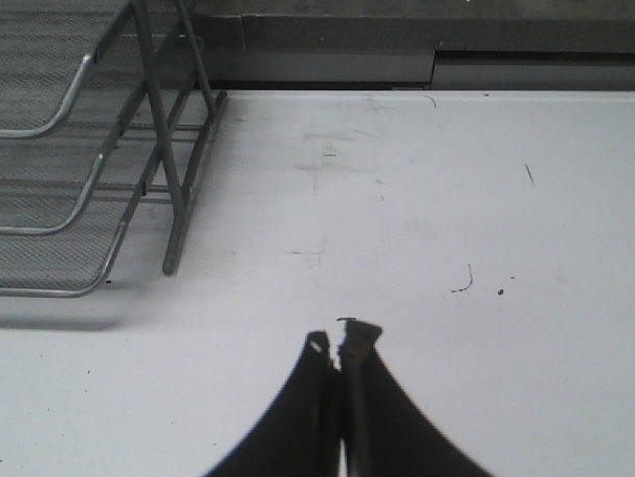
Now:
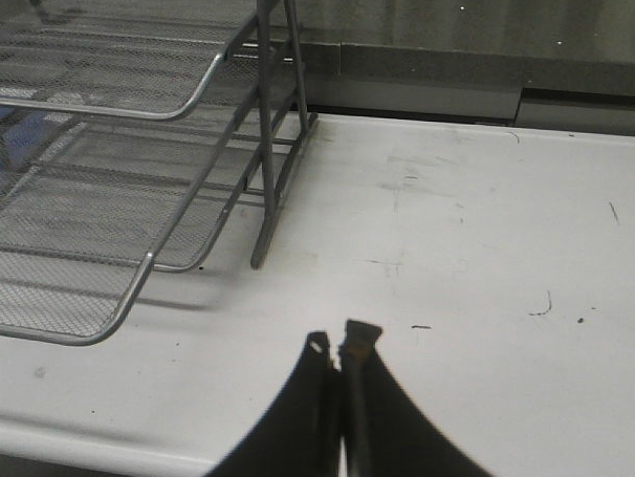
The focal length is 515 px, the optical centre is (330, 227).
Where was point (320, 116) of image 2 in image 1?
[229, 94]
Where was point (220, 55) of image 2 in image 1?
[89, 56]
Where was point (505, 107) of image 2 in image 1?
[420, 70]
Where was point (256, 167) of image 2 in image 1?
[155, 167]
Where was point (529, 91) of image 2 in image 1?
[442, 53]
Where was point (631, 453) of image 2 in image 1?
[552, 424]
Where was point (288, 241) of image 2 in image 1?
[204, 240]
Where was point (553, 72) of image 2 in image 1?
[463, 32]
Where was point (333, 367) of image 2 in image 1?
on the gripper
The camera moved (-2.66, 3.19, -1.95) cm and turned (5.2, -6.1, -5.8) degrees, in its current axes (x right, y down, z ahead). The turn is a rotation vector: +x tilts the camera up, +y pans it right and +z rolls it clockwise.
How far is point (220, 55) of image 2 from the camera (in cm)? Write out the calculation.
In image 1: (89, 56)
Lens distortion: small
With the camera's turn undone = (89, 56) rotated by (-5.2, 6.1, 5.8) degrees = (173, 93)
Parallax in x = 173 - 220 = -47 px
Pixels from centre = 173 - 330 = -157 px
Depth = (focal length · move right - pixels from centre · move ahead) / parallax = (515 · (-2.66) - (-157) · (-1.95)) / (-47) = (-1369.9 - 306.15) / (-47) = -1676.05 / (-47) = 35.7 cm
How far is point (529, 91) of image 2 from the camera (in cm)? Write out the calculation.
In image 1: (442, 53)
Lens distortion: small
With the camera's turn undone = (442, 53) rotated by (-5.2, 6.1, 5.8) degrees = (512, 114)
Parallax in y = 114 - 91 = 23 px
Pixels from centre = 114 - 227 = -113 px
Depth = (focal length · move down - pixels from centre · move ahead) / parallax = (515 · 3.19 - (-113) · (-1.95)) / 23 = (1642.85 - 220.35) / 23 = 1422.5 / 23 = 61.8 cm
